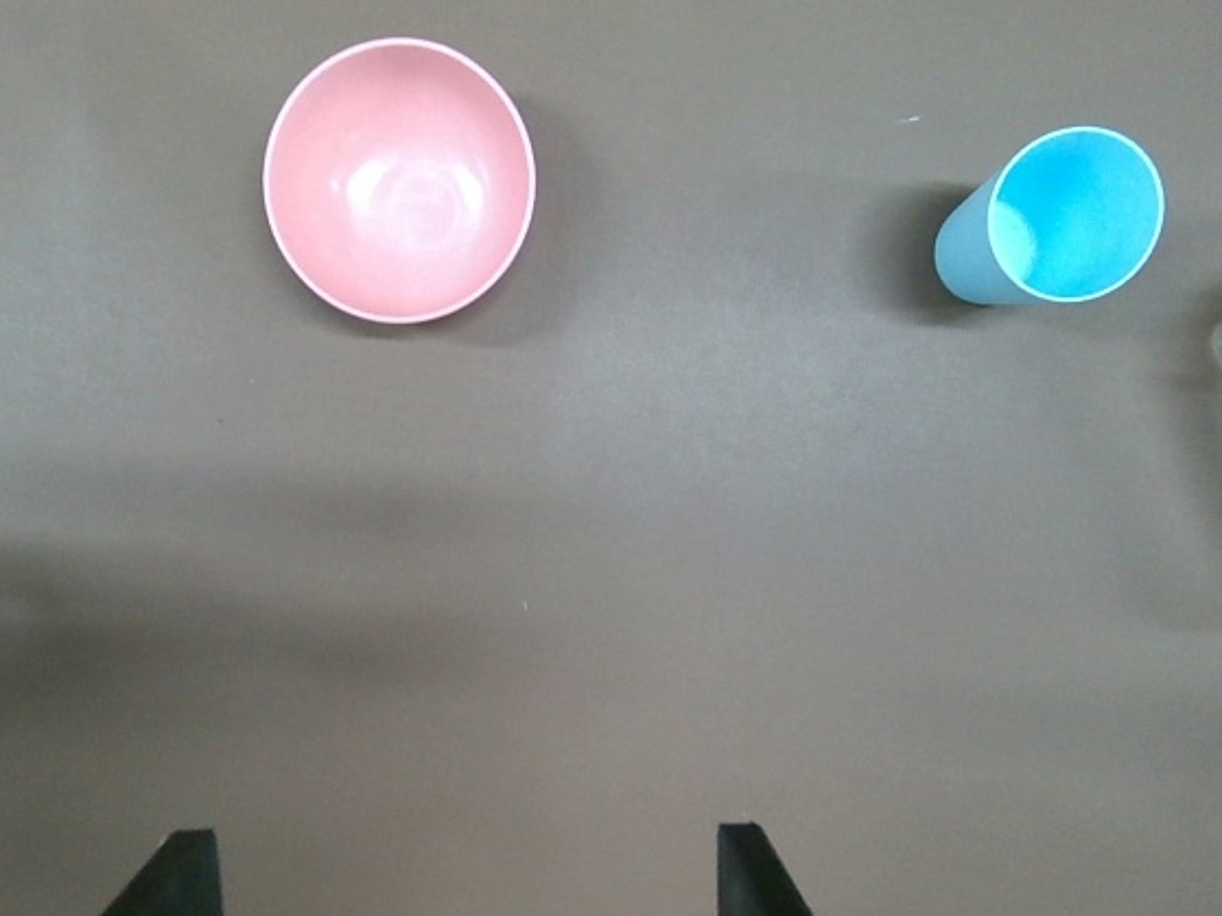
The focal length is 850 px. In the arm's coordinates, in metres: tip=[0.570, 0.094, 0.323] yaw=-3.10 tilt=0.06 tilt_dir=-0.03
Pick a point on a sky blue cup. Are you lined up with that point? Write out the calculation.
Sky blue cup: pixel (1063, 224)
Where the gripper would land: (538, 569)
Error right in the picture: about 0.268 m
Error up in the picture: about 0.180 m
Picture right, in the arm's axes = (cos(yaw), sin(yaw)) = (cos(-3.10), sin(-3.10)) = (-0.999, -0.042)
Picture up, in the arm's axes = (-sin(yaw), cos(yaw)) = (0.042, -0.999)
Move = error right * picture right + error up * picture up = 0.268 * (-0.999, -0.042) + 0.180 * (0.042, -0.999) = (-0.260, -0.191) m
Target = tip + move = (0.570, 0.094) + (-0.260, -0.191) = (0.310, -0.097) m
Length of the move = sqrt((-0.260)^2 + (-0.191)^2) = 0.323 m
Lined up (within 0.02 m)? 0.323 >= 0.02, so no
